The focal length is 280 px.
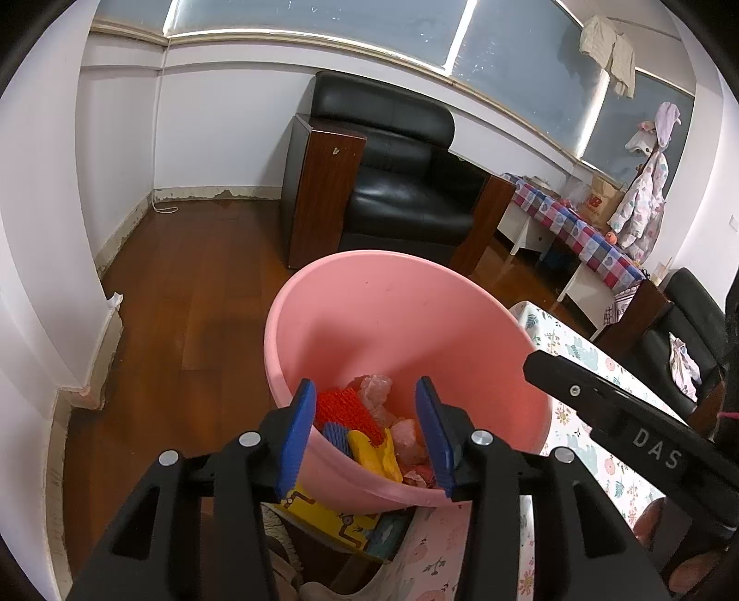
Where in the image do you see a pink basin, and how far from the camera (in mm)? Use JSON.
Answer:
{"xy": [407, 315], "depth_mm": 309}

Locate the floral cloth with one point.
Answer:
[596,448]

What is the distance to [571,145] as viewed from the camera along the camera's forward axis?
5.628 ft

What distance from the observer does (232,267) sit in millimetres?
1012

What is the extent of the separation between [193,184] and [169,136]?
1.148 feet

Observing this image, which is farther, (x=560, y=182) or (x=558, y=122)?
(x=560, y=182)

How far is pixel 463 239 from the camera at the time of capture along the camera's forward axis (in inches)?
45.77

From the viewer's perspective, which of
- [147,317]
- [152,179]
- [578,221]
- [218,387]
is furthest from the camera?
[578,221]

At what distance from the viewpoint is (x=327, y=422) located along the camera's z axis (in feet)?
0.951

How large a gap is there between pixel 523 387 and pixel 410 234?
3.062ft

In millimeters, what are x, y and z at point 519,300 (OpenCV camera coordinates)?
(851, -78, 1434)

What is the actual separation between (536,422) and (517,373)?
6.2 cm

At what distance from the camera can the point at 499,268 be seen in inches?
65.17

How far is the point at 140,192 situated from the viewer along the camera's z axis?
1035 mm

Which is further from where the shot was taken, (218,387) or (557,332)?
(218,387)

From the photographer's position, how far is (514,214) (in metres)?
1.851

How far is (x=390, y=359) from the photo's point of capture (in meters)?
0.349

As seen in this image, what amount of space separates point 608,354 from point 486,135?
1.603m

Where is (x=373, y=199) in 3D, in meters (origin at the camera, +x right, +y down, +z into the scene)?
(0.020, -0.406, 0.952)
